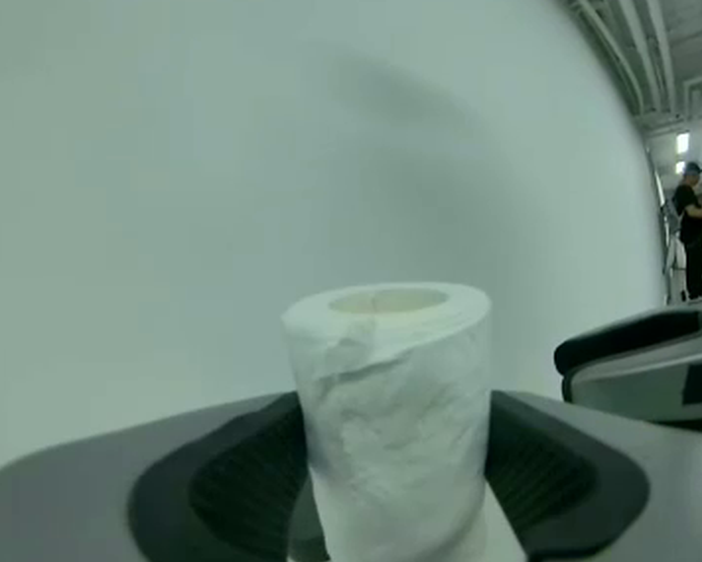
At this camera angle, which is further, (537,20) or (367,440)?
(537,20)

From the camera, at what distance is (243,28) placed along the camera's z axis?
19.3cm

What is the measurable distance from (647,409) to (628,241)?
137.8 cm

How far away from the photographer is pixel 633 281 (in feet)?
3.28

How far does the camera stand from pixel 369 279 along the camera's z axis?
0.25 metres

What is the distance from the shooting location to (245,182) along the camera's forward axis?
198 mm

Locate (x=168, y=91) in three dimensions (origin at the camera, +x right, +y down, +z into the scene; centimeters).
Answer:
(-13.0, -12.6, 16.9)

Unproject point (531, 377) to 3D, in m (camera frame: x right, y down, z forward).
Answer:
(0.268, 0.153, 0.394)

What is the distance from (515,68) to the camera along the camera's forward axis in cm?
45.6

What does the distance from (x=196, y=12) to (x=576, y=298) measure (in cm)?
73.7

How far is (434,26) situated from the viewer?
325mm

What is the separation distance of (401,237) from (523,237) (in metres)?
0.25

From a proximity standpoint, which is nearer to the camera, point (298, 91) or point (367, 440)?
point (367, 440)

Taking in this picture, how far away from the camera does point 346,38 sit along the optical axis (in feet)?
0.81

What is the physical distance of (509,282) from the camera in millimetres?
367

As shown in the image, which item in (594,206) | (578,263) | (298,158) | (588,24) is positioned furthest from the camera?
(588,24)

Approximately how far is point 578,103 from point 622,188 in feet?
1.98

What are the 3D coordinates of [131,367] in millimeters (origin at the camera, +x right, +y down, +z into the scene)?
(-131, 53, 159)

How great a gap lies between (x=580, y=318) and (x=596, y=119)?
93.8 centimetres

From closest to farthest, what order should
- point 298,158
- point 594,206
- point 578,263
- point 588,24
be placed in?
point 298,158
point 578,263
point 594,206
point 588,24

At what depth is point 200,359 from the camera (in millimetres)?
180

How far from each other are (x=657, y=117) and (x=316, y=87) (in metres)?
3.87

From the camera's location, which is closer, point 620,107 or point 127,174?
point 127,174
